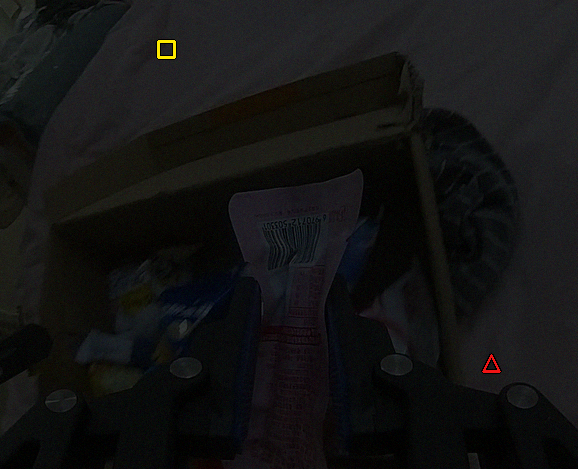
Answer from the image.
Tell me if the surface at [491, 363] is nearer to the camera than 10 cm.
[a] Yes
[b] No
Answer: b
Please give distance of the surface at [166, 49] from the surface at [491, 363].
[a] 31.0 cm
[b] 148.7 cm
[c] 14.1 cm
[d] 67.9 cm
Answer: d
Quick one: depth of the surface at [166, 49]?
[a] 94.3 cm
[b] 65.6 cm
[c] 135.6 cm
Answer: b
